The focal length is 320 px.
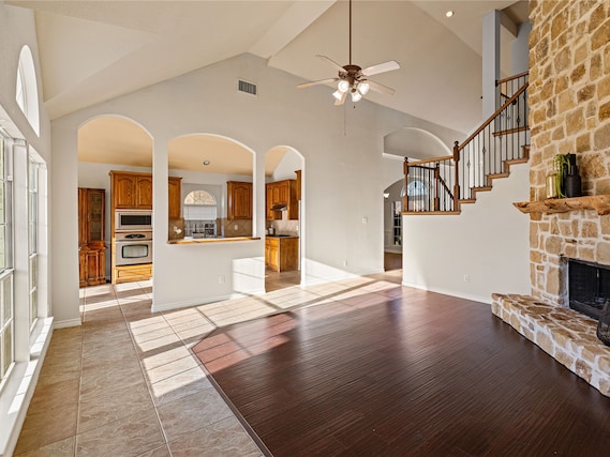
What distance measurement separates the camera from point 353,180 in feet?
24.3

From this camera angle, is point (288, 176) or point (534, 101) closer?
point (534, 101)

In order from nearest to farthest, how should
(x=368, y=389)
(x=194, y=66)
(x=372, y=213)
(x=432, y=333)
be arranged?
(x=368, y=389)
(x=432, y=333)
(x=194, y=66)
(x=372, y=213)

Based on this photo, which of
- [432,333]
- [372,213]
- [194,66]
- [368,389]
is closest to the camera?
[368,389]

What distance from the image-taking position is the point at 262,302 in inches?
212

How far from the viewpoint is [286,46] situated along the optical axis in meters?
5.55

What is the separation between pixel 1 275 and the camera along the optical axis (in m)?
2.39

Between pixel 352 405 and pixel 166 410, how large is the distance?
142cm

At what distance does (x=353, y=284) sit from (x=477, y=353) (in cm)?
359

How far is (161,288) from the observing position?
16.2ft

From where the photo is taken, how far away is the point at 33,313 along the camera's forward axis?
370 cm

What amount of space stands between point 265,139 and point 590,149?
470 centimetres

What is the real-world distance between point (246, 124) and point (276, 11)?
1.96 m

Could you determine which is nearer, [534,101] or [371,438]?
[371,438]

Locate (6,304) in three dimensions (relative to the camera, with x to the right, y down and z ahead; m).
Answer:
(-2.30, 0.59, 2.56)

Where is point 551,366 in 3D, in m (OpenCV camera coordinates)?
(2.33, 1.30, 2.86)

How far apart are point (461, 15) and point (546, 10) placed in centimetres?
179

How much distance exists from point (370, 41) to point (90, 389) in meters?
6.26

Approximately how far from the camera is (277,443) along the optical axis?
2.05m

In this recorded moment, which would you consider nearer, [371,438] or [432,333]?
[371,438]

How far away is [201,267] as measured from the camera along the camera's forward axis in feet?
17.3

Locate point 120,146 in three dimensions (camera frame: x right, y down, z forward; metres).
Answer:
(-3.86, -1.73, 6.82)

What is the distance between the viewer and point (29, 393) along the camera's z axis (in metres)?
2.54
